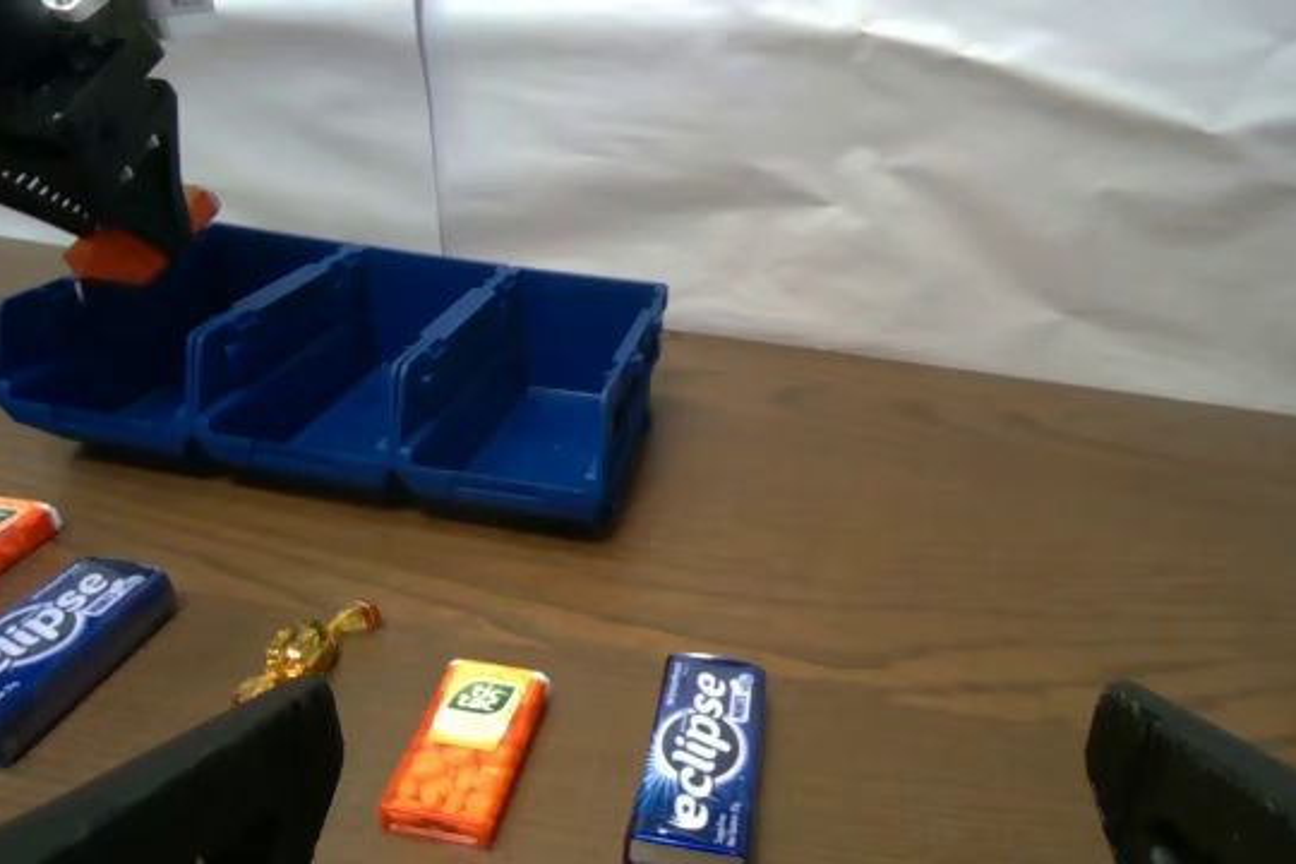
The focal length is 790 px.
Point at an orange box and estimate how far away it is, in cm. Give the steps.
Location: (457, 769)
Edges: (416, 732), (516, 772)
Span in the image = sqrt((516 - 416)^2 + (772 - 732)^2) = 108 px
True span ≈ 3.8 cm
Depth = focal length * true span / span in the image = 790 * 3.8 / 108 = 27.8 cm
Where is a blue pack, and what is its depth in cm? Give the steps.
Location: (692, 814)
Edges: (650, 756), (757, 768)
Span in the image = sqrt((757 - 650)^2 + (768 - 756)^2) = 108 px
True span ≈ 3.6 cm
Depth = focal length * true span / span in the image = 790 * 3.6 / 108 = 26.3 cm
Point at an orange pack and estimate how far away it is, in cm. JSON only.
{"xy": [10, 526], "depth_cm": 33.4}
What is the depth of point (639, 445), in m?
0.473
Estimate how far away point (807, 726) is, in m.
0.306
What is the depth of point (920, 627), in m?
0.360
